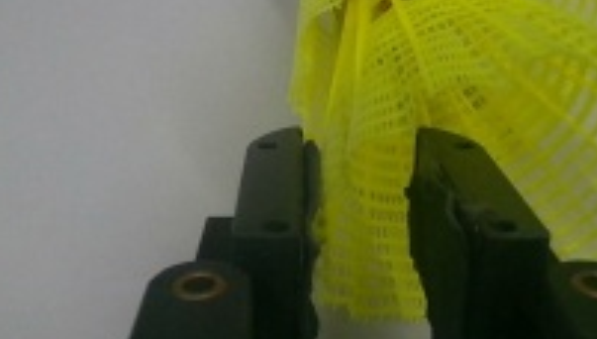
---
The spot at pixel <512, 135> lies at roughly 4 inches from the camera.
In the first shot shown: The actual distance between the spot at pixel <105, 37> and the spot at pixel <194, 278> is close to 4 inches.
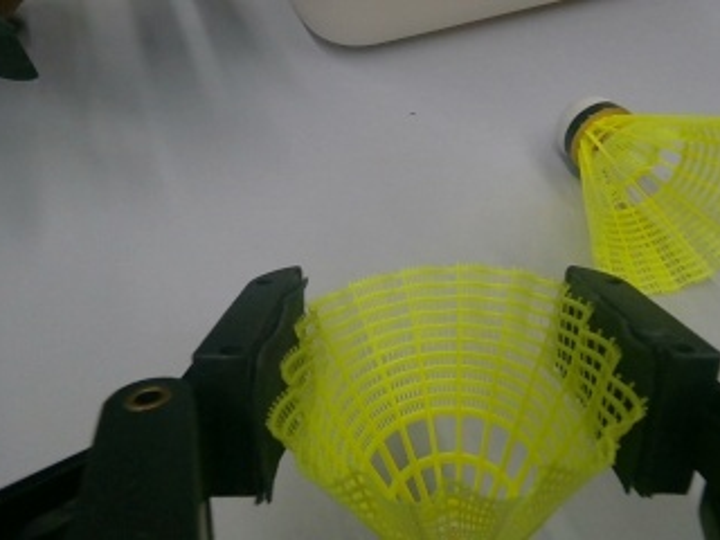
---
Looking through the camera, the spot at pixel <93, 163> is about 8 inches away.
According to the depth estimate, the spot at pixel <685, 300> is 6 inches from the camera.
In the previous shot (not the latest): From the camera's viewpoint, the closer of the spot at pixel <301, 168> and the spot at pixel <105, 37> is the spot at pixel <301, 168>.
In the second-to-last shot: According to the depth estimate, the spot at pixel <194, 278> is 3 inches from the camera.
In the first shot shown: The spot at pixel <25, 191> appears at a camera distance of 5 inches.
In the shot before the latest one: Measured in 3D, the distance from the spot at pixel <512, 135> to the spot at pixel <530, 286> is 2 inches.
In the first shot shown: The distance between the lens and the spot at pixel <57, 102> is 6 inches.
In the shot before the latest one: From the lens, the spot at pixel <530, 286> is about 3 inches away.
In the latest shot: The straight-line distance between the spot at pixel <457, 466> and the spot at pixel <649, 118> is 5 inches.
